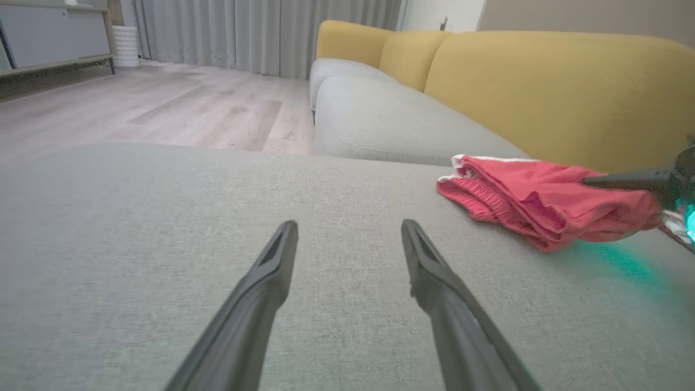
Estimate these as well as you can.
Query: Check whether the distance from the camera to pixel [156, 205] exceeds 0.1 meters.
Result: Yes.
